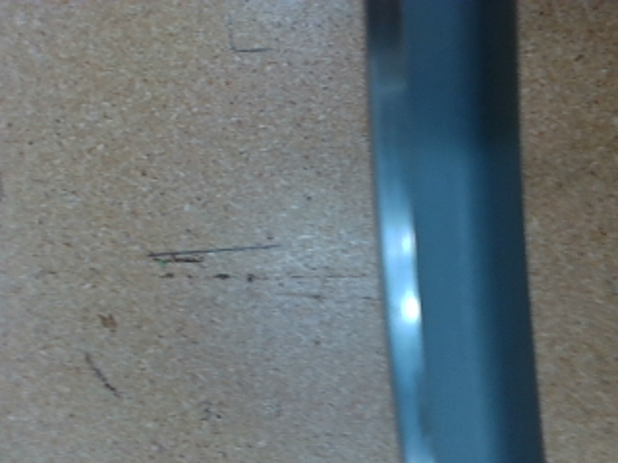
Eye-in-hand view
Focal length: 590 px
(1) Looking at this photo, what's the depth of the spot at pixel (588, 51) (centimeters)?
Solution: ~24.0 cm
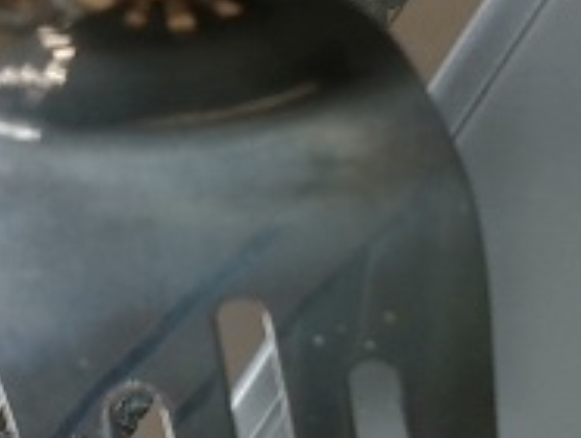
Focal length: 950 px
(2) Looking at this photo, what's the depth of the spot at pixel (563, 89) (centimeters)?
Solution: ~17.7 cm
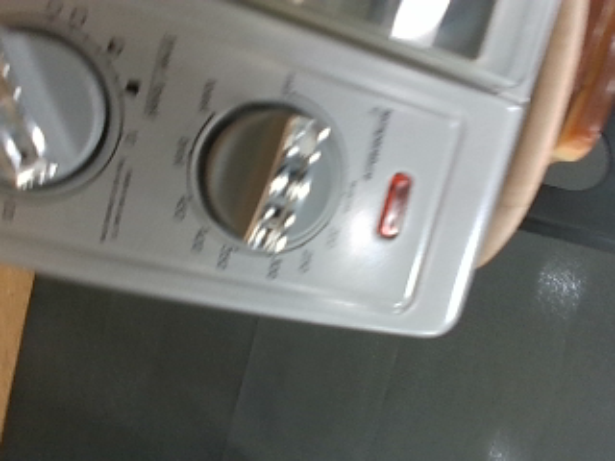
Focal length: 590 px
(3) Looking at this photo, what's the depth of the spot at pixel (283, 427) (centimeters)?
Solution: ~52.4 cm
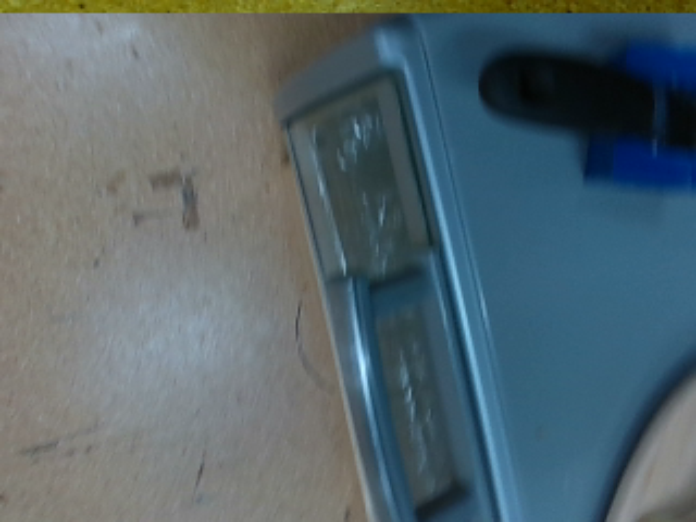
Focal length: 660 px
(4) Looking at this photo, what's the depth of the spot at pixel (466, 440) (centimeters)?
Solution: ~30.7 cm
